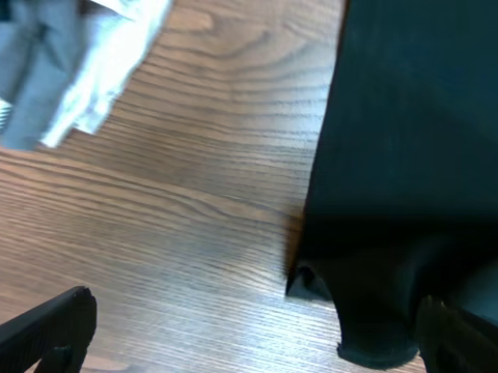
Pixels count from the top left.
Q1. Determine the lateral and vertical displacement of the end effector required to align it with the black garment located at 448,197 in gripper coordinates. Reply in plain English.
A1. The alignment correction needed for the black garment located at 448,197 in the end effector's frame is 14.4 cm right and 4.5 cm down.

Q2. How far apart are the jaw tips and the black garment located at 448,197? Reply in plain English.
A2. The straight-line distance between the gripper tips and the black garment located at 448,197 is 21.5 cm.

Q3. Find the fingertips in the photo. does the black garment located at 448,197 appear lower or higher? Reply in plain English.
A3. In the photo, the black garment located at 448,197 appears higher than the fingertips.

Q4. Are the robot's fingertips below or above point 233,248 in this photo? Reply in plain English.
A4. The robot's fingertips appear below point 233,248 in the photo.

